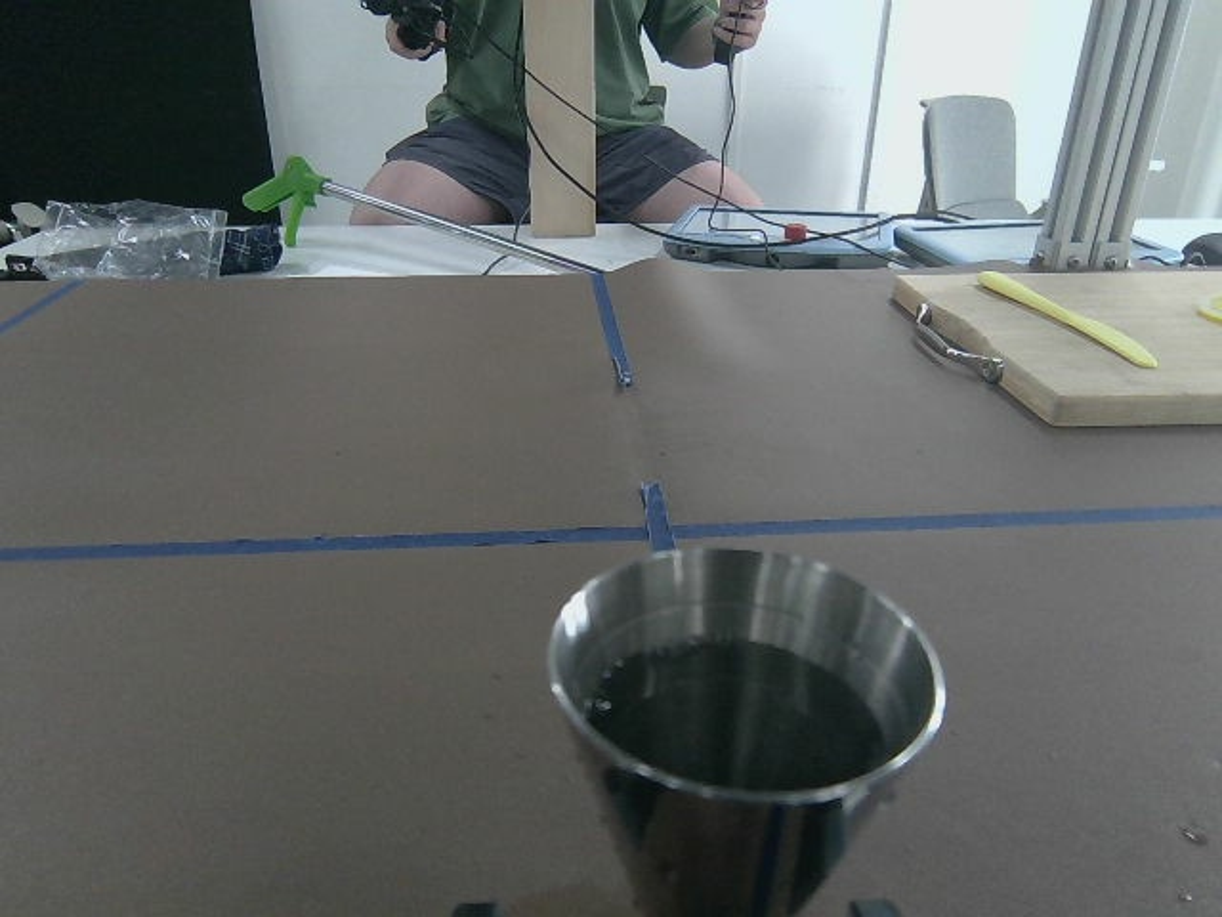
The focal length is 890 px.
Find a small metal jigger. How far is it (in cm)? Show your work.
Pixel: (736, 833)
Edges: (594, 786), (933, 651)
Span in the image = √((933 − 594)² + (786 − 651)²) = 365 px
Actual span ≈ 4.6 cm
Depth = focal length × actual span / span in the image = 890 × 4.6 / 365 = 11.2 cm
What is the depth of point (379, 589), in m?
0.325
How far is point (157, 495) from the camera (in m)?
0.388
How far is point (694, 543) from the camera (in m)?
0.354
